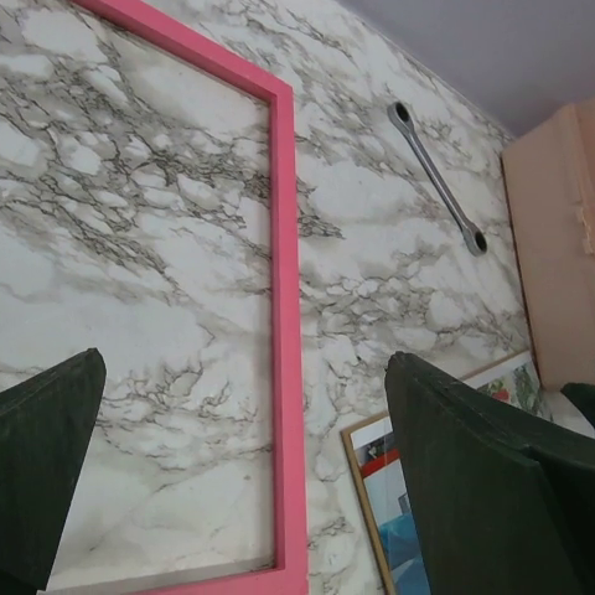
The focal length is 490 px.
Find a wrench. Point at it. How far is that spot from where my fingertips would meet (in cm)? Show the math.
Where the fingertips would meet: at (246, 364), depth ≈ 14.9 cm
Wrench: at (438, 180), depth ≈ 63.1 cm
Ahead = object depth - fingertip depth = 63.1 - 14.9 = 48.2 cm
Right of the fingertips ≈ 22.9 cm
Down from the fingertips ≈ -17.9 cm
Total distance = √(ahead² + right² + down²) = √(48.2² + 22.9² + (-17.9)²) = 56.3 cm
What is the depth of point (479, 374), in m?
0.576
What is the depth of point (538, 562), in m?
0.069
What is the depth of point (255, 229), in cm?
41.6
